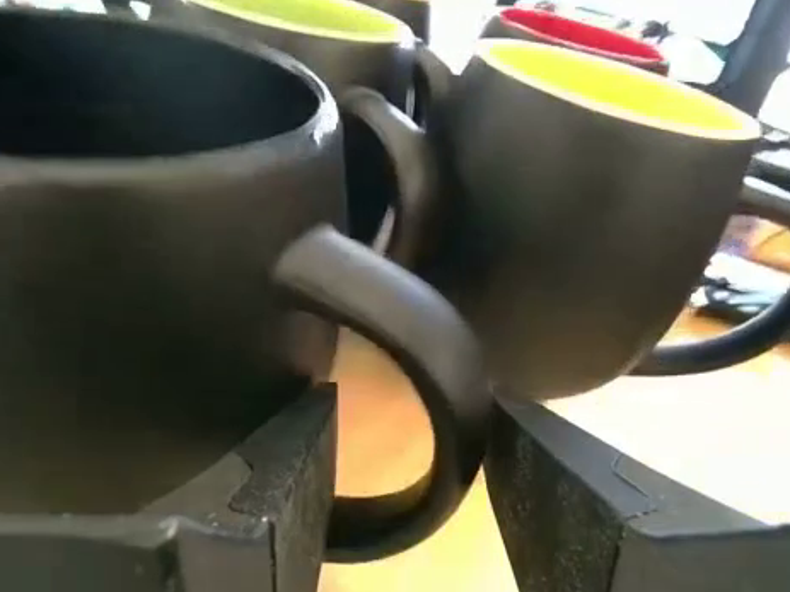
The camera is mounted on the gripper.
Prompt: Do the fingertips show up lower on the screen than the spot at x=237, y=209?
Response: yes

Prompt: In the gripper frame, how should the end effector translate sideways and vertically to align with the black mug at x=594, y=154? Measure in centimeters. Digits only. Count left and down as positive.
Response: [-5.1, -4.4]

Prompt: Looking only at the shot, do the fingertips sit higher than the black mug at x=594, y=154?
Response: no

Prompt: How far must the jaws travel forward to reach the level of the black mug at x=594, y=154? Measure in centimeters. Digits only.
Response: 4.8

